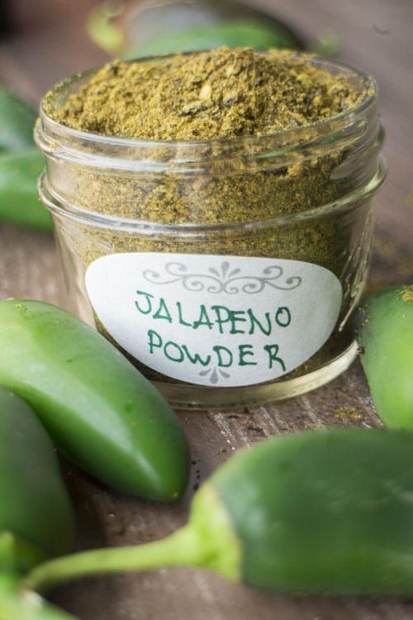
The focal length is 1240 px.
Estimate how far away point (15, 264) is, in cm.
31.9
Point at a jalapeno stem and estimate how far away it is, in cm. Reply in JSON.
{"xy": [120, 560], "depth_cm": 19.3}
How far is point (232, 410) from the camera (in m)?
0.254
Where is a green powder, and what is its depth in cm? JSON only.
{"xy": [226, 162], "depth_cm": 23.0}
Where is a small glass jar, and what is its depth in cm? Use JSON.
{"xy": [219, 248], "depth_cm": 23.7}
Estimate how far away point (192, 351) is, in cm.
24.7
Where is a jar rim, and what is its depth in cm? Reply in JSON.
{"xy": [210, 142], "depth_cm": 23.0}
